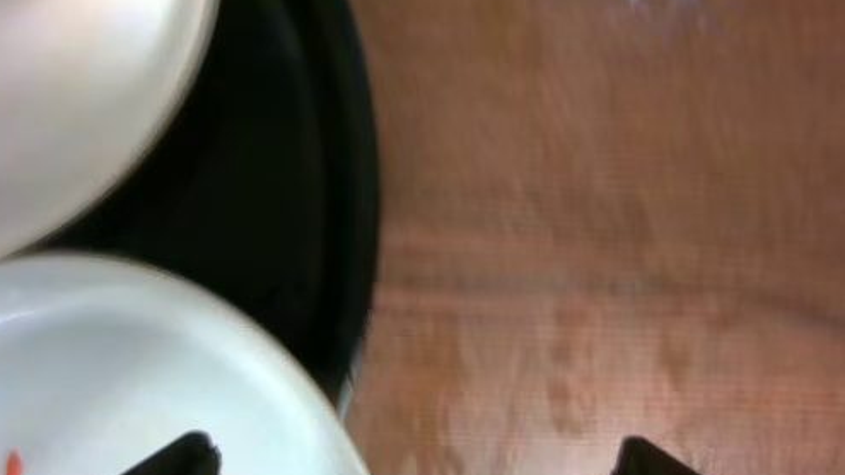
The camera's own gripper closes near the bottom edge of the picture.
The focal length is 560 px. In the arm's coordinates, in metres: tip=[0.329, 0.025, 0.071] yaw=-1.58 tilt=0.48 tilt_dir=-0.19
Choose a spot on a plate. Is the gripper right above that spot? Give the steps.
Plate: pixel (62, 357)
Going straight down, the gripper lands at: (387, 379)
Gap right in the picture ~ -0.084 m
Gap up in the picture ~ 0.010 m
Picture right, in the arm's axes = (cos(yaw), sin(yaw)) = (cos(-1.58), sin(-1.58)) = (-0.009, -1.000)
Picture up, in the arm's axes = (-sin(yaw), cos(yaw)) = (1.000, -0.009)
Move = gap right * picture right + gap up * picture up = -0.084 * (-0.009, -1.000) + 0.010 * (1.000, -0.009) = (0.011, 0.084) m
Goal = tip + move = (0.329, 0.025) + (0.011, 0.084) = (0.340, 0.109) m
Length of the move = sqrt(0.011**2 + 0.084**2) = 0.085 m
Lined up (within 0.02 m)? 0.085 >= 0.02, so no
